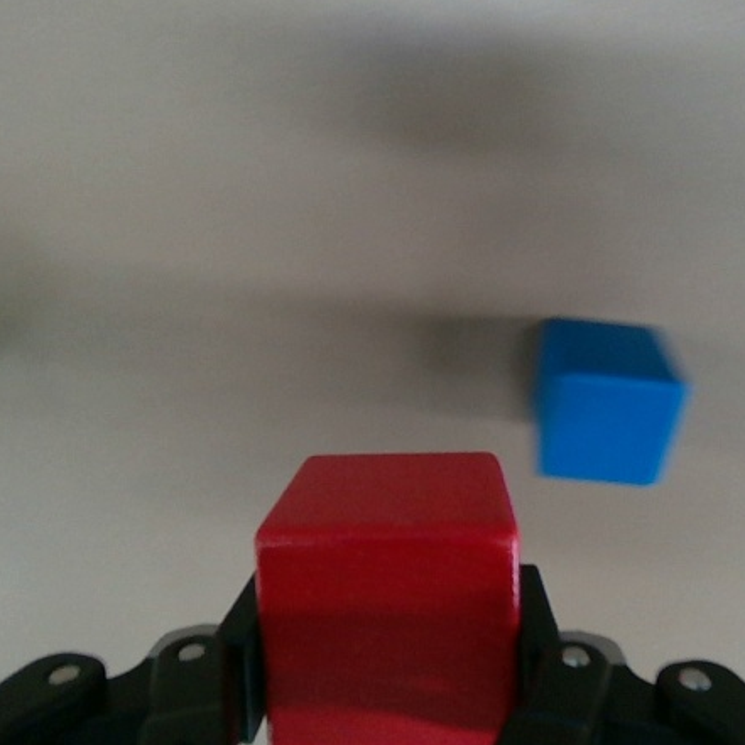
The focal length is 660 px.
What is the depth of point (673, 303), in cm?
27.7
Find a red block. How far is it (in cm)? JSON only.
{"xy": [387, 553], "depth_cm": 12.1}
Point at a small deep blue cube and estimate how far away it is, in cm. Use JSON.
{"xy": [609, 380], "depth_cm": 24.2}
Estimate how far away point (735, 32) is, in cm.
22.7
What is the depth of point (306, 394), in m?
0.308
